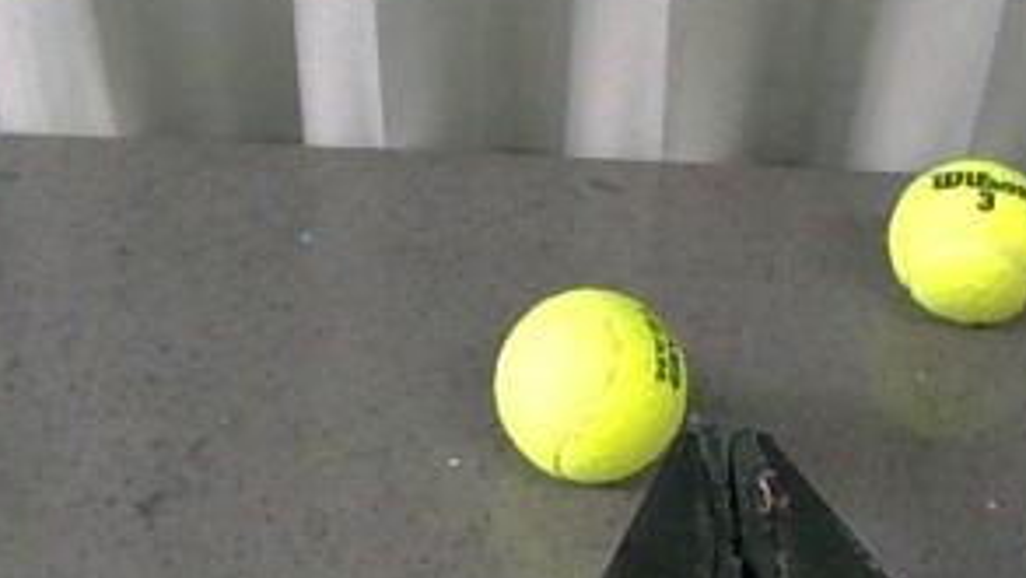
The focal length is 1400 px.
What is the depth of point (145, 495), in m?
0.481
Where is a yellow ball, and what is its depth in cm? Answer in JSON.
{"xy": [593, 380], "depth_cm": 46.6}
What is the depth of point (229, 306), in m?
0.578
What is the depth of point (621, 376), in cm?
46.6
